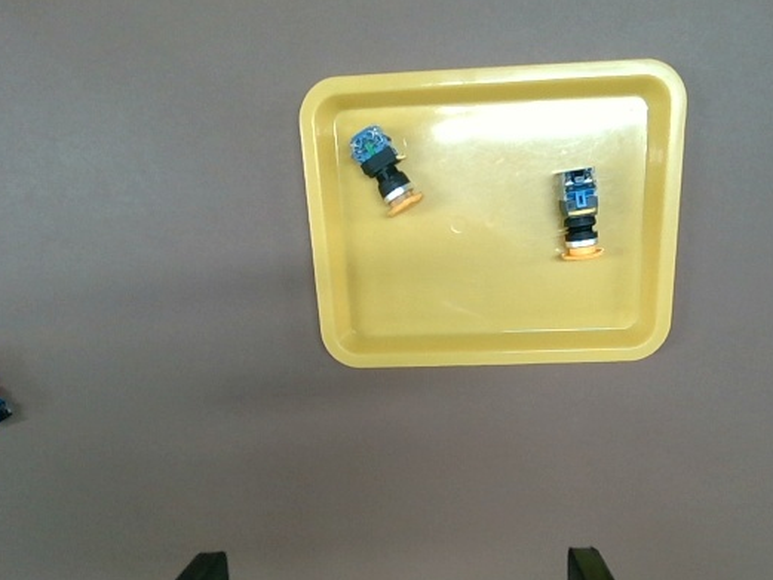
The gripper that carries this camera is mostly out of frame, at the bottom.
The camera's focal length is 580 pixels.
Aligning the claw with the yellow tray at x=457, y=281 in the gripper's frame takes 4 cm right and 8 cm up.
Ignoring sideways offset, the yellow tray at x=457, y=281 is ahead of the fingertips along the tool axis by 41 cm.
